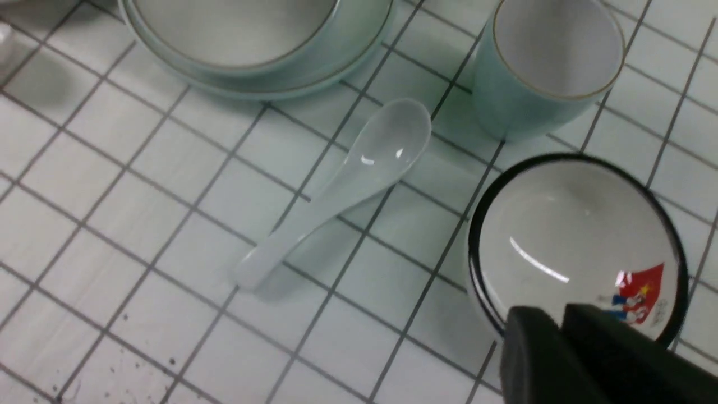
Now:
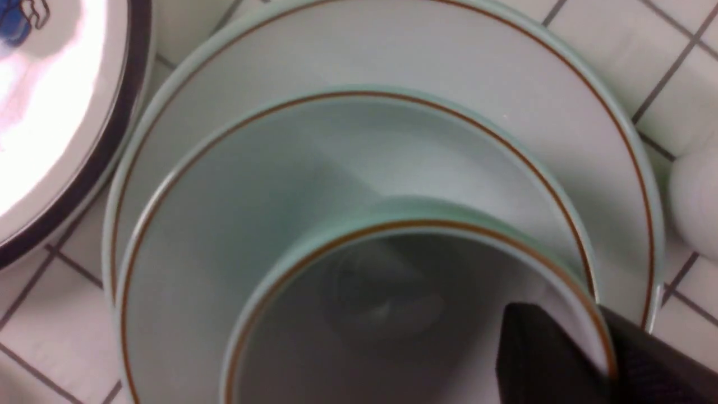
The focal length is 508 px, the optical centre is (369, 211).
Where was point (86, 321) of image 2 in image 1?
[104, 39]
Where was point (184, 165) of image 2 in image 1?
out of view
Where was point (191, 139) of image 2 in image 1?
out of view
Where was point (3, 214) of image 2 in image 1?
out of view
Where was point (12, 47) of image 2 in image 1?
out of view
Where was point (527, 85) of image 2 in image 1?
out of view
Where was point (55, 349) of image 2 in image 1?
[86, 53]
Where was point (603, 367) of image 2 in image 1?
on the gripper
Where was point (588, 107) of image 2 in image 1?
out of view
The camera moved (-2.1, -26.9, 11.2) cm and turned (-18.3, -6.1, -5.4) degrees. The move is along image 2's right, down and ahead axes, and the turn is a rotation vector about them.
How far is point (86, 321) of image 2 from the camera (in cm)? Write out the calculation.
Match in image 1: (104, 39)
Lens distortion: small
Without the rotation = (104, 39) rotated by (18.3, 6.1, 5.4) degrees = (155, -183)
Disparity in y = -183 - 321 = -504 px
Pixels from centre = -183 - 211 = -394 px
Depth = (focal length · move down - pixels from centre · move ahead) / disparity = (508 · (-26.9) - (-394) · 11.2) / (-504) = (-13665.2 - (-4412.8)) / (-504) = -9252.4 / (-504) = 18.4 cm
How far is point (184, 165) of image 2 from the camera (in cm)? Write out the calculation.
Match in image 1: out of view, so can't triangulate
Depth by eye ≈ 17.2 cm
